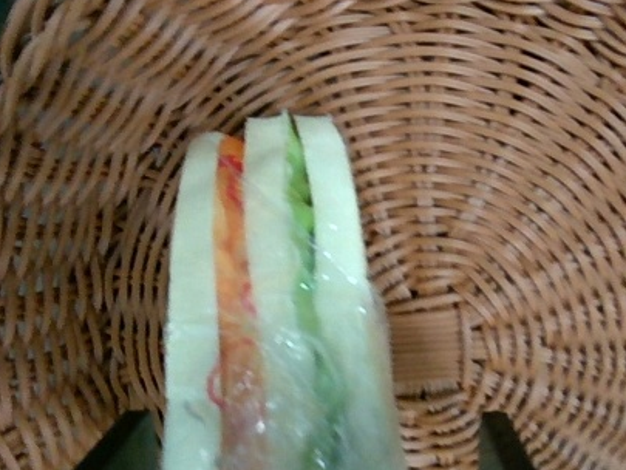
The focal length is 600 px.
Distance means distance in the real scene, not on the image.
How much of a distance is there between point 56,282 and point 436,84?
13.7cm

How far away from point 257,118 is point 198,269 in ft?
0.174

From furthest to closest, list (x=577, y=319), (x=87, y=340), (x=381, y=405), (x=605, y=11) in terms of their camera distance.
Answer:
(x=87, y=340) → (x=577, y=319) → (x=605, y=11) → (x=381, y=405)

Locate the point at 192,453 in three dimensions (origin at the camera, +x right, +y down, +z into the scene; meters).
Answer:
(-0.025, 0.045, 0.126)

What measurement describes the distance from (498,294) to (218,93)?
0.112 m

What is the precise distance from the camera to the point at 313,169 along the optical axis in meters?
0.164

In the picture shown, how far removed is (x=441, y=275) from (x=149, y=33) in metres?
0.113

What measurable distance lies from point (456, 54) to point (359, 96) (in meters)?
0.033

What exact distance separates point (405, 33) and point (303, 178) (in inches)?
2.43

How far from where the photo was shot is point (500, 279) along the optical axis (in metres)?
0.192

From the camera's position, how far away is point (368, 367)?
13.8 centimetres

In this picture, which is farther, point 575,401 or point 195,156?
point 575,401

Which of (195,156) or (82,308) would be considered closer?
(195,156)

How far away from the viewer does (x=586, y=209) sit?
185 millimetres

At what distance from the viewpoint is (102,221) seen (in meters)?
0.203

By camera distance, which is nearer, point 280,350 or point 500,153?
point 280,350

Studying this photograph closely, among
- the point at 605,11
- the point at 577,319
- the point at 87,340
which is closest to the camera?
the point at 605,11

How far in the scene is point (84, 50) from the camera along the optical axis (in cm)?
16.2

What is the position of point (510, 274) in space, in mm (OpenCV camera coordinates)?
(65, 13, 191)

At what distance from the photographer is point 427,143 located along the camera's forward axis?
0.188 meters

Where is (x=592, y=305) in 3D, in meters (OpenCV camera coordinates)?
(0.091, 0.023, 0.188)

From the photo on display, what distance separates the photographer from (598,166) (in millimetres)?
182

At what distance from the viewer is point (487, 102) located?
0.605 ft
